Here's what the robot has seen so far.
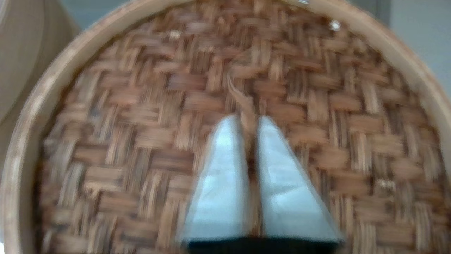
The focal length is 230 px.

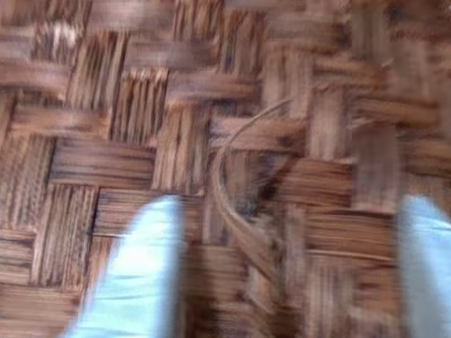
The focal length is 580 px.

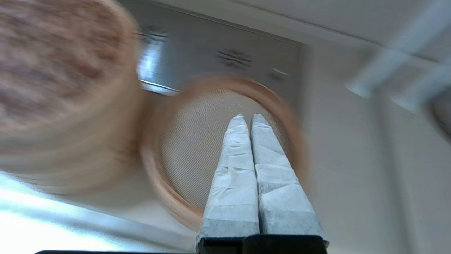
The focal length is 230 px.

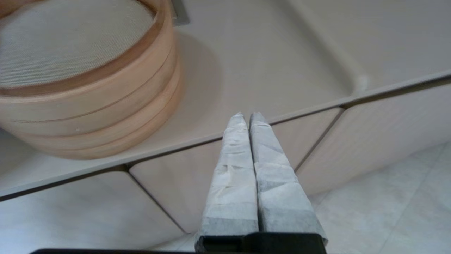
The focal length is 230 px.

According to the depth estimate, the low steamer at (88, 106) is 243 mm from the camera.
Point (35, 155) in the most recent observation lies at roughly 319 mm from the camera.
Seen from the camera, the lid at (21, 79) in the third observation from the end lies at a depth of 158 mm.
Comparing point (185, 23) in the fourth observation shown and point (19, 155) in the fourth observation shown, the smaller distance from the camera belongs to point (19, 155) in the fourth observation shown.
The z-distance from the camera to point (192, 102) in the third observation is 359 mm.
